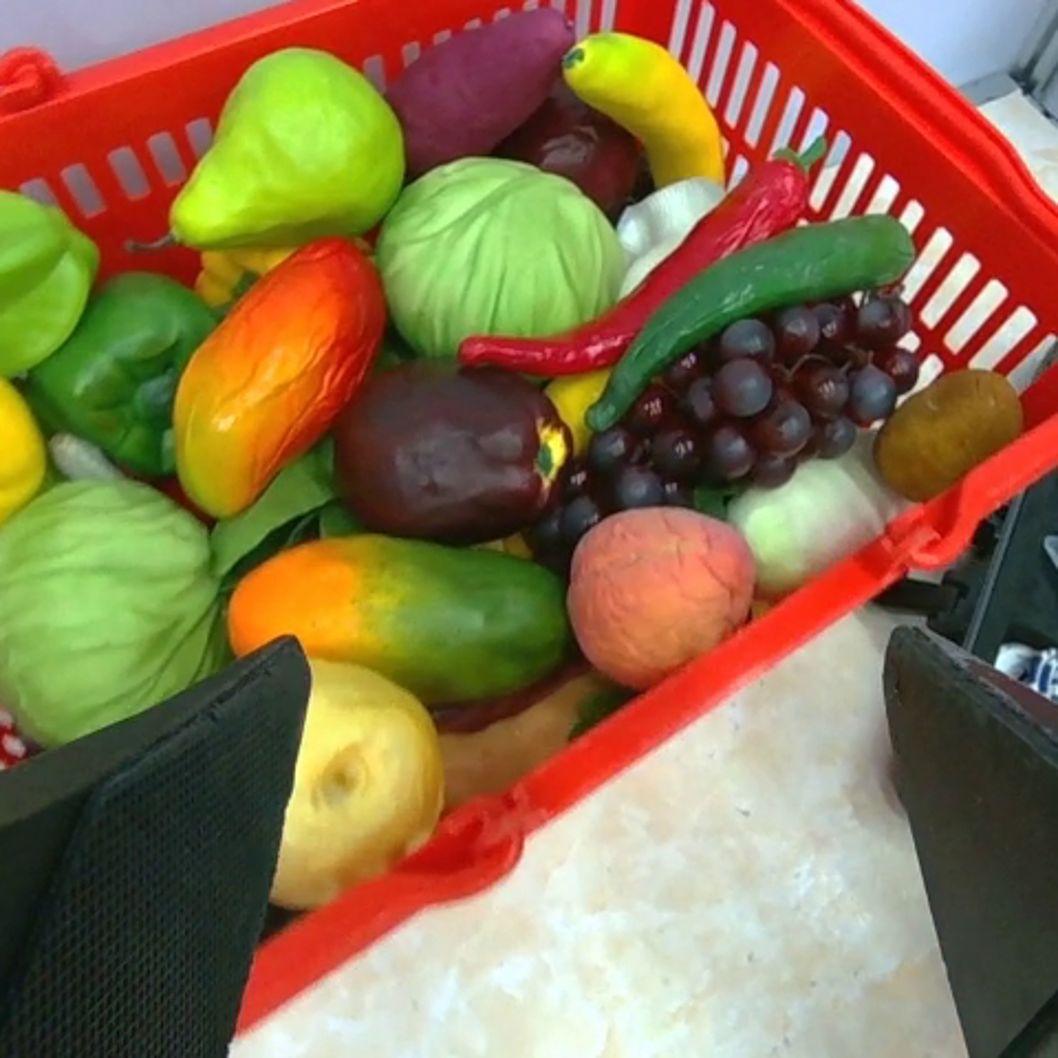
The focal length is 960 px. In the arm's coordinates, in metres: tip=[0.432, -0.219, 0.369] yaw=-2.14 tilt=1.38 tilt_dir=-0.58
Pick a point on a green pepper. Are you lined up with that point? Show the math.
Green pepper: at (102, 386)
Spot straight below the gripper: (564, 821)
Gap right in the image ≈ -0.169 m
Gap up in the image ≈ 0.155 m
Image right, in the arm's axes = (cos(yaw), sin(yaw)) = (cos(-2.14), sin(-2.14)) = (-0.539, -0.842)
Image up, in the arm's axes = (-sin(yaw), cos(yaw)) = (0.842, -0.539)
Move = gap right × image right + gap up × image up = -0.169 × (-0.539, -0.842) + 0.155 × (0.842, -0.539) = (0.222, 0.059) m
New position = tip + move = (0.432, -0.219) + (0.222, 0.059) = (0.654, -0.160) m
Length of the move = √(0.222² + 0.059²) = 0.230 m
Lined up (within 0.02 m)? 0.230 ≥ 0.02, so no
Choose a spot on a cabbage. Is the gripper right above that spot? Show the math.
Cabbage: at (499, 241)
Spot straight below the gripper: (564, 821)
Gap right in the image ≈ -0.030 m
Gap up in the image ≈ 0.216 m
Image right, in the arm's axes = (cos(yaw), sin(yaw)) = (cos(-2.14), sin(-2.14)) = (-0.539, -0.842)
Image up, in the arm's axes = (-sin(yaw), cos(yaw)) = (0.842, -0.539)
Move = gap right × image right + gap up × image up = -0.030 × (-0.539, -0.842) + 0.216 × (0.842, -0.539) = (0.198, -0.091) m
New position = tip + move = (0.432, -0.219) + (0.198, -0.091) = (0.630, -0.310) m
Length of the move = √(0.198² + (-0.091)²) = 0.218 m
Lined up (within 0.02 m)? 0.218 ≥ 0.02, so no
